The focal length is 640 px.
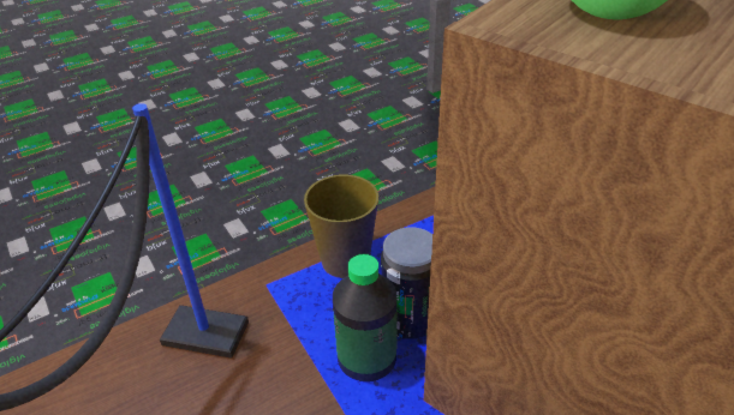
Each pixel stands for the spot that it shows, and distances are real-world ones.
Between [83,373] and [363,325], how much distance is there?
334 millimetres

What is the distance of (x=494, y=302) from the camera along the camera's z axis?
0.527 metres

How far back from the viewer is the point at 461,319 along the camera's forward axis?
567 millimetres

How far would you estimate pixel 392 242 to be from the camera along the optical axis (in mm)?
695

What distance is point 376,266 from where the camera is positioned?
635 mm

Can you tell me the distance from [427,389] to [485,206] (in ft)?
0.902

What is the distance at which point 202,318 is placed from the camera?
73.7 centimetres

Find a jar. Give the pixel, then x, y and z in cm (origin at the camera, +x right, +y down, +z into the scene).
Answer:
(409,277), at (4.5, 7.4, 68.0)

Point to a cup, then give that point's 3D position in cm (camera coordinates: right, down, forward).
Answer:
[341, 206], at (-3.3, -0.1, 83.8)

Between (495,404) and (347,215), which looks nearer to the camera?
(495,404)

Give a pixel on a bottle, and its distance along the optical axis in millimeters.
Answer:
(365, 320), 641 millimeters

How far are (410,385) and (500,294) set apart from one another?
233mm

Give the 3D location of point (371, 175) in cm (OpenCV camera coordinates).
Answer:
(1.9, -12.5, 250.2)

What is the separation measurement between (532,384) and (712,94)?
0.985 feet

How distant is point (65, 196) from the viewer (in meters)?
2.452

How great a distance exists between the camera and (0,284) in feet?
6.904

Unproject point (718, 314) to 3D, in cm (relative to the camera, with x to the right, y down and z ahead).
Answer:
(21.6, 6.6, 39.5)

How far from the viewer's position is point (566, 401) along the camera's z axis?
0.534 meters
